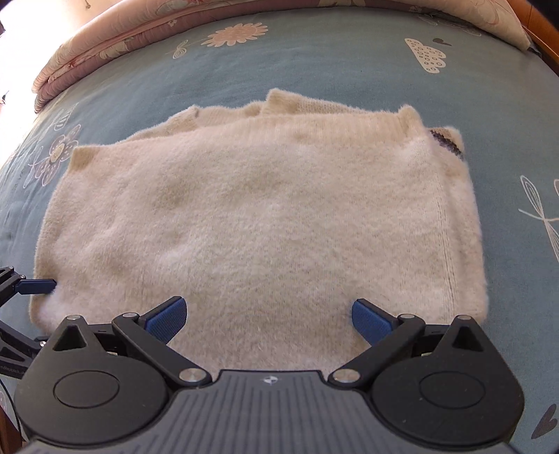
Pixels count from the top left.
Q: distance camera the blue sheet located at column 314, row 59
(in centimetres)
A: The depth is 32cm.
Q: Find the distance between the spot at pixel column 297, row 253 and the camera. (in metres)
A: It's roughly 0.17m from the lens.
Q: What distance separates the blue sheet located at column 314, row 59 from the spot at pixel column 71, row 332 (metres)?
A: My estimate is 0.42m.
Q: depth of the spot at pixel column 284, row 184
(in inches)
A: About 8in.
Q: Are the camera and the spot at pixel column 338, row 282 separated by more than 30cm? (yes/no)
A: No.
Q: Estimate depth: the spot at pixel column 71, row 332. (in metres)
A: Close to 0.07m.
